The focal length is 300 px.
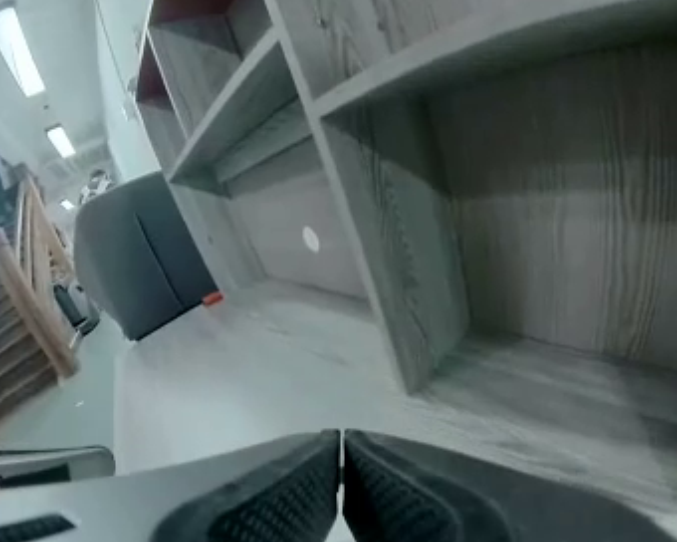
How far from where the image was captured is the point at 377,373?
0.33 meters

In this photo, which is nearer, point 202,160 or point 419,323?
point 419,323

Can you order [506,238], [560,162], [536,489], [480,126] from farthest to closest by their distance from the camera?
1. [506,238]
2. [480,126]
3. [560,162]
4. [536,489]

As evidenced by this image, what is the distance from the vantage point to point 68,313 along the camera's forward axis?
2623mm

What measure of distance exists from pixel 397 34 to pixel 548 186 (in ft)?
0.61

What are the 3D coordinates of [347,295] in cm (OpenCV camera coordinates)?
(1.6, 4.6, 54.4)

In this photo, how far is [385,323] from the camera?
0.25 metres

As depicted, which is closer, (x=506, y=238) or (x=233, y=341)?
(x=506, y=238)

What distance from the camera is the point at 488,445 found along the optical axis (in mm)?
204

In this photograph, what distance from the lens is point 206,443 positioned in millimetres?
306

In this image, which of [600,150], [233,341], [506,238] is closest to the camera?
[600,150]

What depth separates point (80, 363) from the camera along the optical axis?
6.748 ft

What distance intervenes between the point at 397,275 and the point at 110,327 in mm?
3550

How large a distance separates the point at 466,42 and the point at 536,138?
0.14m

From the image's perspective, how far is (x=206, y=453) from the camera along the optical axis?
11.49 inches

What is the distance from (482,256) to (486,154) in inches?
4.10

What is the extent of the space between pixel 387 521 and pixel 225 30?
62.4cm

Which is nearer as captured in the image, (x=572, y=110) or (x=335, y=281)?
(x=572, y=110)

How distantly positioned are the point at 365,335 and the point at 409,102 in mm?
293

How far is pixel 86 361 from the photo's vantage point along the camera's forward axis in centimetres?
209.1

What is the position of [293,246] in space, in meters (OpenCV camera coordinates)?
(-0.093, -0.052, 0.617)

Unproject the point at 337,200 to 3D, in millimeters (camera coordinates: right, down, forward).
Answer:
(-1, -53, 219)

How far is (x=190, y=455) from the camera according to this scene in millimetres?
293
